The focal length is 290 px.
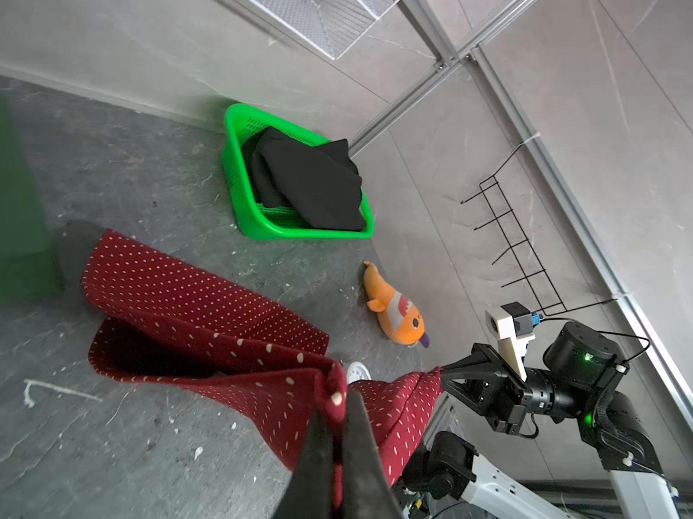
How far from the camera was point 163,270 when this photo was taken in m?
0.383

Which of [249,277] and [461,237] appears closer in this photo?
[249,277]

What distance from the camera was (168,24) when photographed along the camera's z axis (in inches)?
16.44

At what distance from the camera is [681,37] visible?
0.542 metres

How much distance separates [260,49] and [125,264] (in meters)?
0.421

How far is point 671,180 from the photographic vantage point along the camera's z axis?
57.7 centimetres

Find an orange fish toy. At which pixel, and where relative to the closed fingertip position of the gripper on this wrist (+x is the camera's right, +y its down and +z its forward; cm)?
(396, 309), offset (12.1, 6.5, 61.3)

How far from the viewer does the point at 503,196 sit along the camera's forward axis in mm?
743

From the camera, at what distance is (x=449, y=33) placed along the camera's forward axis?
26.54 inches

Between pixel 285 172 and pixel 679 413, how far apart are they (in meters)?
0.904

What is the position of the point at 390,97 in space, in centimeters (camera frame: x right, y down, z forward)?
(12.5, -43.9, 82.5)

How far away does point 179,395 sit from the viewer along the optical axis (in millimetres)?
376

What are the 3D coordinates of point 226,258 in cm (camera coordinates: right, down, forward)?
(-20.9, -0.3, 50.1)

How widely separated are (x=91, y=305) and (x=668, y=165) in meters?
0.987

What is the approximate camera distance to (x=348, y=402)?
9.0 centimetres

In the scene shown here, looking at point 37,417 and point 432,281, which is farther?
point 432,281

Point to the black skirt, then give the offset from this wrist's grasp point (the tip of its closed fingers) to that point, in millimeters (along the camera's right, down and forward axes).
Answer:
(310,184), offset (-71, -190, 486)

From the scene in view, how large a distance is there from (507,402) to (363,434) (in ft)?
1.265

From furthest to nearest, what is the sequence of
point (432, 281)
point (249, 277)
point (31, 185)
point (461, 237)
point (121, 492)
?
point (432, 281), point (461, 237), point (249, 277), point (31, 185), point (121, 492)
